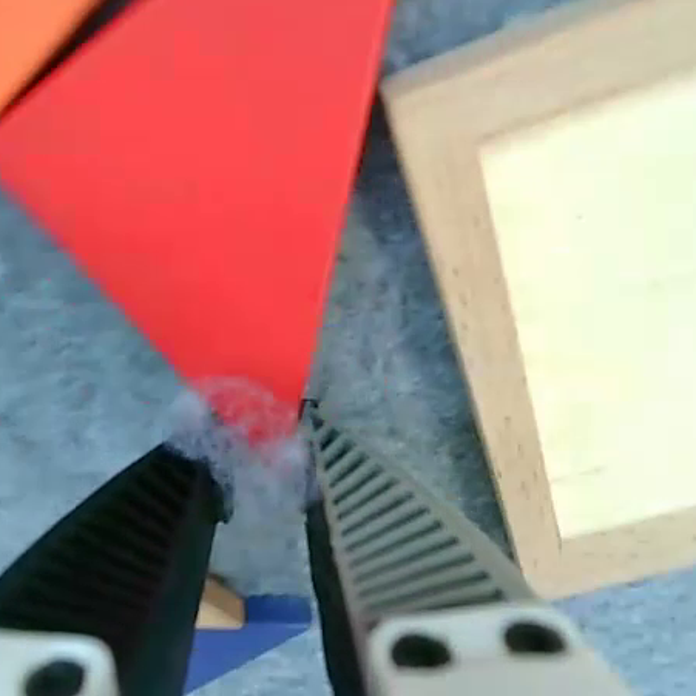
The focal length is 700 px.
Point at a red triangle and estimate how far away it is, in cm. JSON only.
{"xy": [195, 175], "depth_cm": 9.0}
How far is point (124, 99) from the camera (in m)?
0.08
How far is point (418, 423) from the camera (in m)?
0.13
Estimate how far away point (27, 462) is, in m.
0.13
